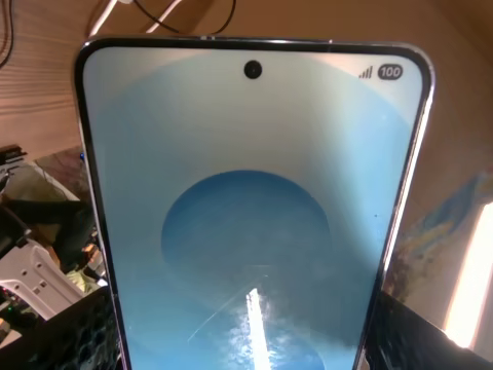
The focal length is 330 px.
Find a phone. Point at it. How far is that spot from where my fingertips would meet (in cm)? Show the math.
Where the fingertips would meet: at (241, 303), depth ≈ 9.5 cm
Phone: at (252, 135), depth ≈ 7.2 cm
Ahead = object depth − fingertip depth = 7.2 − 9.5 = -2.3 cm
Right of the fingertips ≈ 0.2 cm
Down from the fingertips ≈ -4.5 cm
Total distance = √(ahead² + right² + down²) = √((-2.3)² + 0.2² + (-4.5)²) = 5.1 cm
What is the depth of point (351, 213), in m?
0.077
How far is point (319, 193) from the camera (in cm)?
7.6
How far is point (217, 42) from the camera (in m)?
0.066
